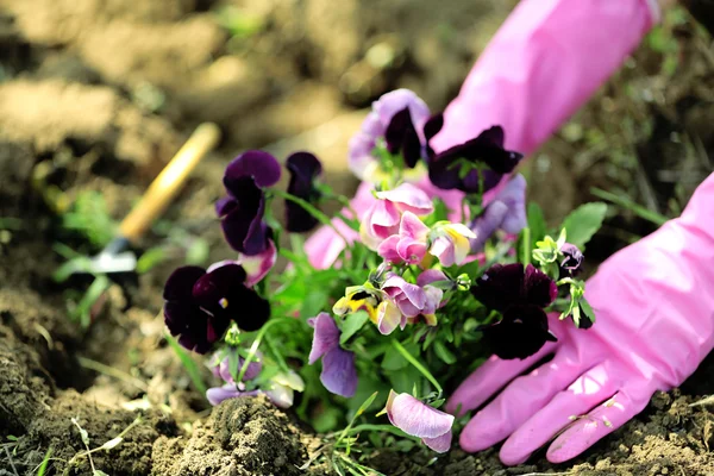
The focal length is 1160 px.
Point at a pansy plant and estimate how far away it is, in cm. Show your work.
Location: (382, 279)
Endpoints: (179, 339), (603, 211)
Apparent span = √((603 - 179)² + (339 - 211)²) = 443 px
Actual span ≈ 25.6 cm
Distance from the camera = focal length × actual span / apparent span = 1160 × 25.6 / 443 = 67.0 cm
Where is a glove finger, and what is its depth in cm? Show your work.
Location: (518, 404)
Endpoints: (462, 446), (572, 361)
Apparent span = √((572 - 462)² + (446 - 361)²) = 139 px
Actual span ≈ 8.1 cm
Distance from the camera = focal length × actual span / apparent span = 1160 × 8.1 / 139 = 67.6 cm
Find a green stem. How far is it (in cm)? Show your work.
Location: (311, 211)
Endpoints: (274, 188), (349, 240)
Apparent span = √((349 - 274)² + (240 - 188)²) = 91 px
Actual span ≈ 5.4 cm
Distance from the camera = focal length × actual span / apparent span = 1160 × 5.4 / 91 = 68.8 cm
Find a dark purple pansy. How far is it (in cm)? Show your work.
Location: (211, 305)
Endpoints: (164, 308), (267, 301)
Apparent span = √((267 - 164)² + (308 - 301)²) = 103 px
Actual span ≈ 5.8 cm
Distance from the camera = focal length × actual span / apparent span = 1160 × 5.8 / 103 = 65.3 cm
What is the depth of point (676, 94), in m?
0.895
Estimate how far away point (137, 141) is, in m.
0.972
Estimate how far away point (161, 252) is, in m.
0.897
